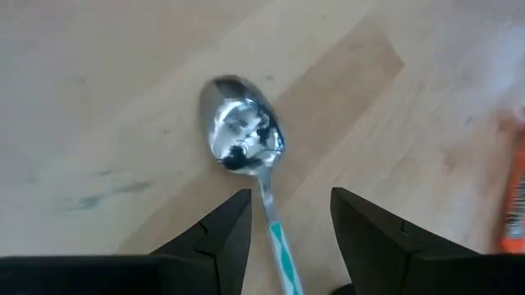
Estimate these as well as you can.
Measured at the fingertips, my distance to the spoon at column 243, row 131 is 4.3 cm.
